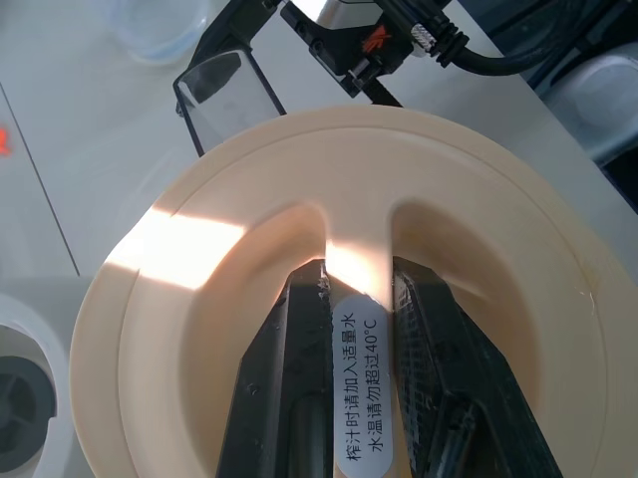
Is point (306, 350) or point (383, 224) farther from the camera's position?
point (383, 224)

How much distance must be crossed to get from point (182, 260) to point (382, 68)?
0.463 ft

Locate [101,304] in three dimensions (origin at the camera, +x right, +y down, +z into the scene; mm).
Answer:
(-51, 15, 94)

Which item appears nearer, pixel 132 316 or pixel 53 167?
pixel 132 316

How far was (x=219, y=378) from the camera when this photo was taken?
9.9cm

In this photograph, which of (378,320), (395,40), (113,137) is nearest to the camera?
(378,320)

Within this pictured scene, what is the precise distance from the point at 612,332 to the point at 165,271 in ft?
0.337

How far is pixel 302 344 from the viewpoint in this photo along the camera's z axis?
65mm

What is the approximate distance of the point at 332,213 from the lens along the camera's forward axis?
0.095 m

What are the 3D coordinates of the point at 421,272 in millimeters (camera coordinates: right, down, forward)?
(23, 7, 88)

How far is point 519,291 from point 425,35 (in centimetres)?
11.5

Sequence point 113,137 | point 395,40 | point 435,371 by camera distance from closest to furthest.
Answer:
point 435,371, point 395,40, point 113,137

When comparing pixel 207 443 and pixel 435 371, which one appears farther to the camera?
pixel 207 443

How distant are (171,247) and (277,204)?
0.028 metres

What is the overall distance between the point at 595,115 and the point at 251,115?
0.383 m

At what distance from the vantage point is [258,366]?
6.4 centimetres

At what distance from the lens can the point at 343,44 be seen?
0.181 metres

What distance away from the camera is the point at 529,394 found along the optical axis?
8.5 cm

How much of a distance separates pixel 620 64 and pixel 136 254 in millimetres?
448

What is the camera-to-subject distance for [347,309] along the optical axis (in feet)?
0.284

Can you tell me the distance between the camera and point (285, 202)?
0.099 meters

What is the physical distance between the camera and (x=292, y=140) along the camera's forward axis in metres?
0.104

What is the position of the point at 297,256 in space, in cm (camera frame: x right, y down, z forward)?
(-0.5, 0.4, 10.8)
